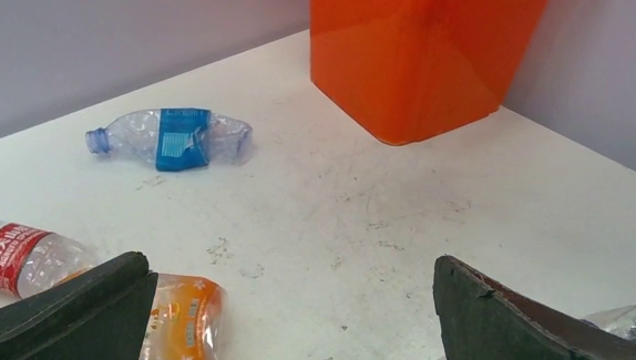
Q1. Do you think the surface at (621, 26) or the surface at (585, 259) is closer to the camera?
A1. The surface at (585, 259)

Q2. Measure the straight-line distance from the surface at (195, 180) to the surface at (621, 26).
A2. Approx. 59.9 centimeters

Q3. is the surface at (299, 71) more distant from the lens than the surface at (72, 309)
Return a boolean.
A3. True

